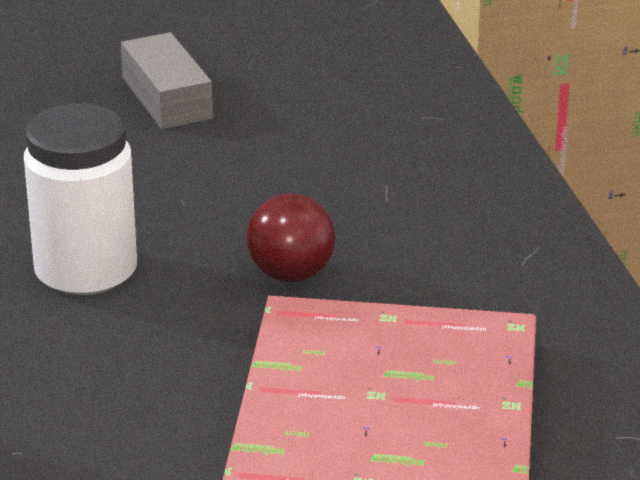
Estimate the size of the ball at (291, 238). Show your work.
Real size ≈ 5.5 cm
Edges: (291, 194), (291, 281)
Apparent size = 281 − 194 = 87 px
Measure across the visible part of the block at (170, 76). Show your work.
Real size ≈ 4.9 cm
Edges: (140, 100), (193, 60)
Apparent size = √((193 − 140)² + (100 − 60)²) = 66 px
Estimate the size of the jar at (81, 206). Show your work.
Real size ≈ 12.0 cm
Edges: (73, 104), (88, 294)
Apparent size = √((88 − 73)² + (294 − 104)²) = 191 px
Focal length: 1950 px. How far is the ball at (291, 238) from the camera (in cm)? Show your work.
Depth = focal length × real size ÷ apparent size = 1950 × 5.5 ÷ 87 = 123.3 cm
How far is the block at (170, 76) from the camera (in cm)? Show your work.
Depth = focal length × real size ÷ apparent size = 1950 × 4.9 ÷ 66 = 144.8 cm
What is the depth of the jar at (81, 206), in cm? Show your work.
Depth = focal length × real size ÷ apparent size = 1950 × 12.0 ÷ 191 = 122.5 cm
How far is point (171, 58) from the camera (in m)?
1.453
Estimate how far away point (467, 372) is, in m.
1.141
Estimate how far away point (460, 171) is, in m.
1.377
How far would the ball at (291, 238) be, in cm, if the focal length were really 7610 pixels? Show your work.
Depth = focal length × real size ÷ apparent size = 7610 × 5.5 ÷ 87 = 481.1 cm
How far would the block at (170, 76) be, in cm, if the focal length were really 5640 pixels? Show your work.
Depth = focal length × real size ÷ apparent size = 5640 × 4.9 ÷ 66 = 418.7 cm
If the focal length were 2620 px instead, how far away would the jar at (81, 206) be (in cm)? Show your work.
Depth = focal length × real size ÷ apparent size = 2620 × 12.0 ÷ 191 = 164.6 cm
